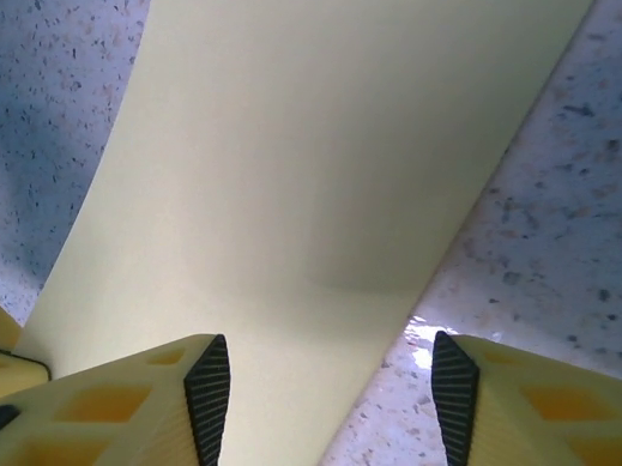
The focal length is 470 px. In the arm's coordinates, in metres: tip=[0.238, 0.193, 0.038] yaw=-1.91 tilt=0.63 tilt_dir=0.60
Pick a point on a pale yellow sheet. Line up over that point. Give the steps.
Pale yellow sheet: pixel (350, 52)
Where the gripper would land: (392, 307)
Offset right in the image: about -0.010 m
Offset up in the image: about 0.064 m
Image right, in the arm's axes = (cos(yaw), sin(yaw)) = (cos(-1.91), sin(-1.91)) = (-0.333, -0.943)
Image up, in the arm's axes = (-sin(yaw), cos(yaw)) = (0.943, -0.333)
Move = offset right * image right + offset up * image up = -0.010 * (-0.333, -0.943) + 0.064 * (0.943, -0.333) = (0.064, -0.012) m
Goal = tip + move = (0.238, 0.193) + (0.064, -0.012) = (0.302, 0.181) m
Distance to move = sqrt(0.064^2 + (-0.012)^2) = 0.065 m
Already lined up (within 0.02 m)? 0.065 >= 0.02, so no
